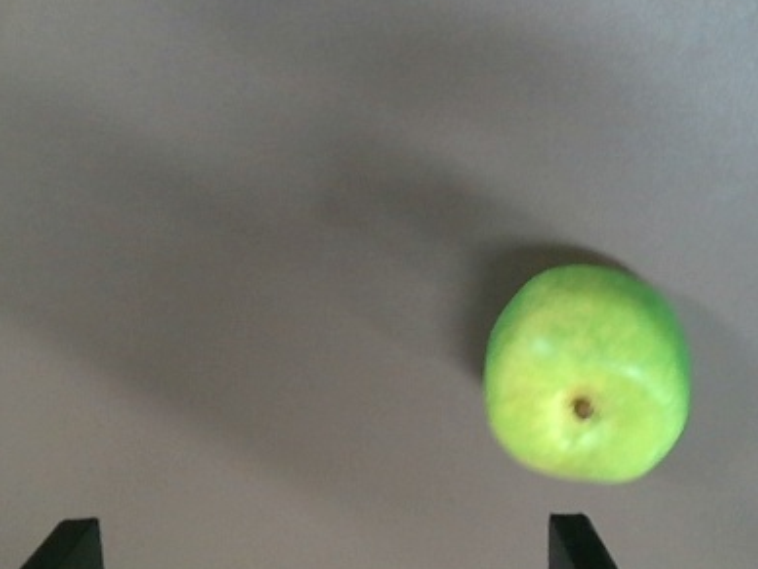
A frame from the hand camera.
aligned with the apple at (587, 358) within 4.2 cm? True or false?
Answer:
False
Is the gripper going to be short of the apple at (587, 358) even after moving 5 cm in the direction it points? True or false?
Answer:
True
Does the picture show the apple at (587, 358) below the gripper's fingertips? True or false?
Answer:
False
